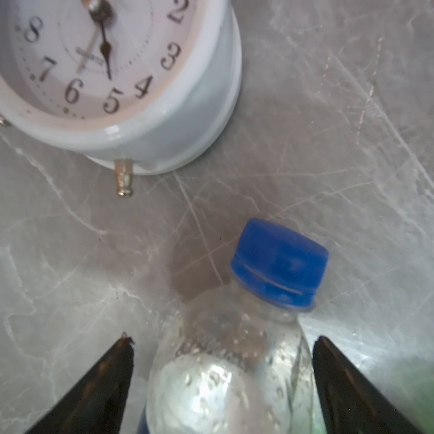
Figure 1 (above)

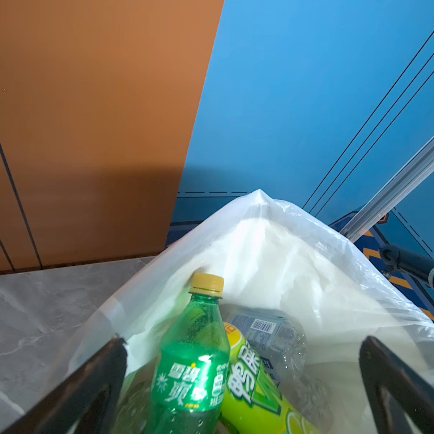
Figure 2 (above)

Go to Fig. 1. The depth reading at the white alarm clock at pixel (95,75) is eight centimetres.
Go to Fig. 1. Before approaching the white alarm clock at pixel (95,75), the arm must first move four centimetres left and nine centimetres up.
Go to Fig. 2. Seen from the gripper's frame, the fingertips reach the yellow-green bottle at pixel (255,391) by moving one centimetre right, eleven centimetres down and five centimetres forward.
